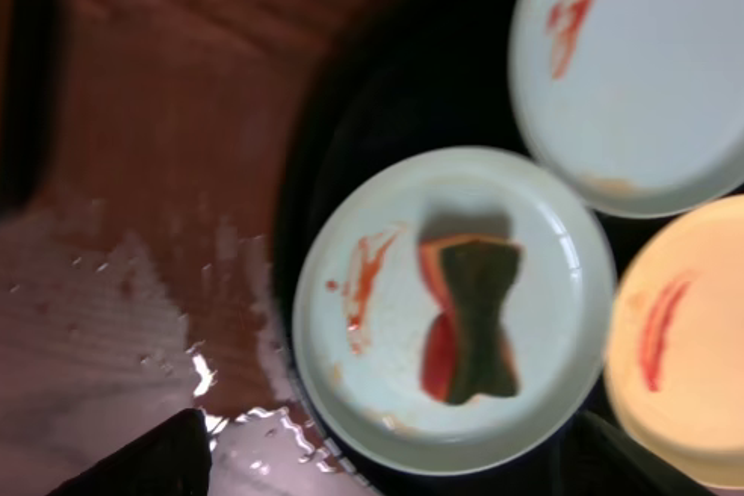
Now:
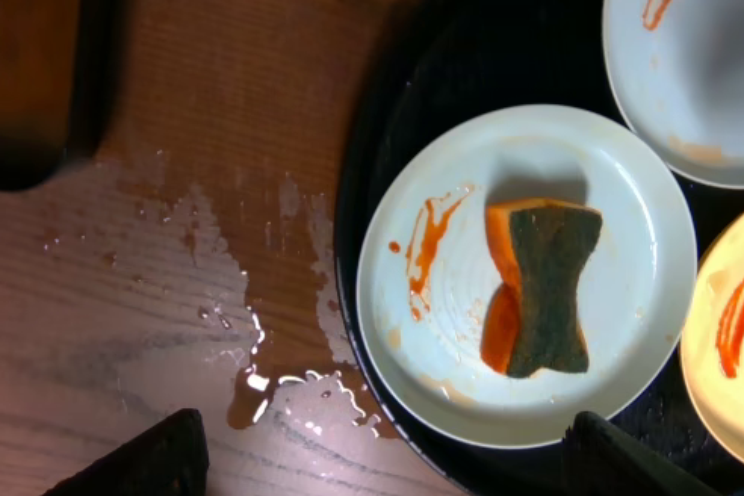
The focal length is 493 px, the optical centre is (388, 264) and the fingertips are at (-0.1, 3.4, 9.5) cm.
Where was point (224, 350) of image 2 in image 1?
[165, 395]
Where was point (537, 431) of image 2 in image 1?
[479, 456]
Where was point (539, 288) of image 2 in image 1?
[469, 319]
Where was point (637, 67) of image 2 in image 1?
[547, 111]
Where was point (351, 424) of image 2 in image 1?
[297, 461]
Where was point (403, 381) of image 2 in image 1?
[346, 416]
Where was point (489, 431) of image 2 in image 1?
[433, 459]
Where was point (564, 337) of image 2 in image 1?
[495, 364]
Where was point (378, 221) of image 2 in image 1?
[314, 261]
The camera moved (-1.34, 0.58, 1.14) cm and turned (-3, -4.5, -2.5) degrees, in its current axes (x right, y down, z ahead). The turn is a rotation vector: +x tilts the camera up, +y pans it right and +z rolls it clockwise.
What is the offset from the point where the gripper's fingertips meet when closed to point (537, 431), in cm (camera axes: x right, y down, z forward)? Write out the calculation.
In image 1: (479, 456)
Lens distortion: small
Corrected for the turn = (479, 456) rotated by (3, 4.5, 2.5) degrees = (510, 434)
Parallax in x = 510 - 537 = -27 px
Pixels from centre = 510 - 388 = 122 px
Depth = (focal length × move right - pixels from centre × move ahead) / parallax = (493 × (-1.34) - 122 × 1.14) / (-27) = (-660.62 - 139.08) / (-27) = -799.7 / (-27) = 29.6 cm
Right of the camera = (x - centre x) × depth / focal length = (537 - 388) × 29.6 / 493 = 8.9 cm
Down from the camera = (y - centre y) × depth / focal length = (431 - 264) × 29.6 / 493 = 10.0 cm
From the fingertips = (right, down, depth) - fingertips = (8.9, 10.0, 29.6) - (-0.1, 3.4, 9.5) = (9.0, 6.6, 20.1) cm
Would closing now pinch that exact spot? no
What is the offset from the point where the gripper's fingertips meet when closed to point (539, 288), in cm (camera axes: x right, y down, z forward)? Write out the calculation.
In image 1: (469, 319)
Lens distortion: small
Corrected for the turn = (469, 319) rotated by (3, 4.5, 2.5) degrees = (507, 298)
Parallax in x = 507 - 539 = -32 px
Pixels from centre = 507 - 388 = 119 px
Depth = (focal length × move right - pixels from centre × move ahead) / parallax = (493 × (-1.34) - 119 × 1.14) / (-32) = (-660.62 - 135.66) / (-32) = -796.28 / (-32) = 24.9 cm
Right of the camera = (x - centre x) × depth / focal length = (539 - 388) × 24.9 / 493 = 7.6 cm
Down from the camera = (y - centre y) × depth / focal length = (288 - 264) × 24.9 / 493 = 1.2 cm
From the fingertips = (right, down, depth) - fingertips = (7.6, 1.2, 24.9) - (-0.1, 3.4, 9.5) = (7.7, -2.2, 15.4) cm
Would closing now pinch that exact spot? no
